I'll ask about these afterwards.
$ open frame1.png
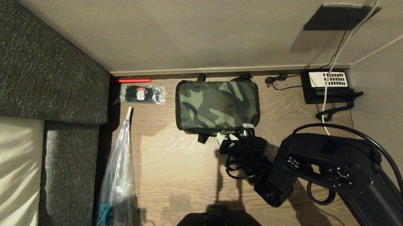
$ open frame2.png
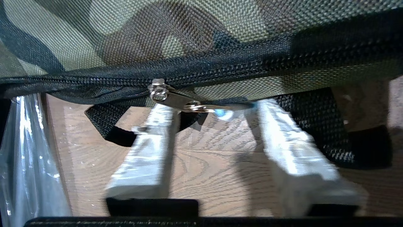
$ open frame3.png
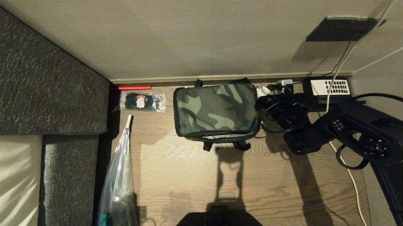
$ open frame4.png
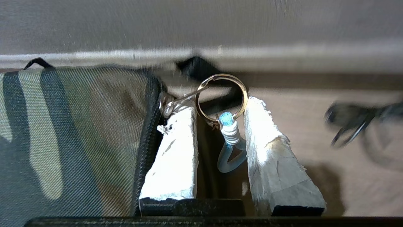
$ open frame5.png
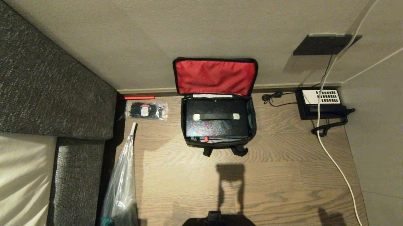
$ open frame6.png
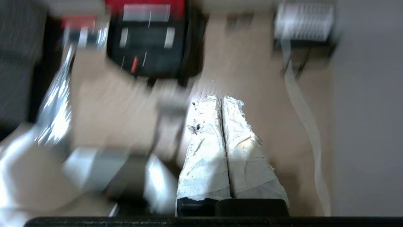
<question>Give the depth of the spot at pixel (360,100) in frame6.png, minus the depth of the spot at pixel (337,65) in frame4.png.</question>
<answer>38.9 cm</answer>
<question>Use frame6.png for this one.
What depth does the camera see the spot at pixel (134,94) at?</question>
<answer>86.5 cm</answer>
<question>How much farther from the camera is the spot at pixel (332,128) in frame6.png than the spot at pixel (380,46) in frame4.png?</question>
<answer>55.5 cm</answer>
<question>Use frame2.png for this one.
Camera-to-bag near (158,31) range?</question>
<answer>8.6 cm</answer>
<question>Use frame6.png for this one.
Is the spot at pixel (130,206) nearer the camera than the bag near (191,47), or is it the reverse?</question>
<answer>The spot at pixel (130,206)</answer>
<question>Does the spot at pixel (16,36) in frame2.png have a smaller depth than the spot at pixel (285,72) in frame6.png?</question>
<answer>Yes</answer>
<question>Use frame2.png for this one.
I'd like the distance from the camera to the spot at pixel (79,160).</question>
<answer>41.7 cm</answer>
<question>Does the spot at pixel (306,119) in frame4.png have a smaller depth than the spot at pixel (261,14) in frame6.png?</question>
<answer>Yes</answer>
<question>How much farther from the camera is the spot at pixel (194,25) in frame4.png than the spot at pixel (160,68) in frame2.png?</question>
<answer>10.9 cm</answer>
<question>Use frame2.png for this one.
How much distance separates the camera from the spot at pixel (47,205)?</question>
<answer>41.9 cm</answer>
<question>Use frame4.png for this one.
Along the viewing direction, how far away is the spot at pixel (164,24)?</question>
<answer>20.6 cm</answer>
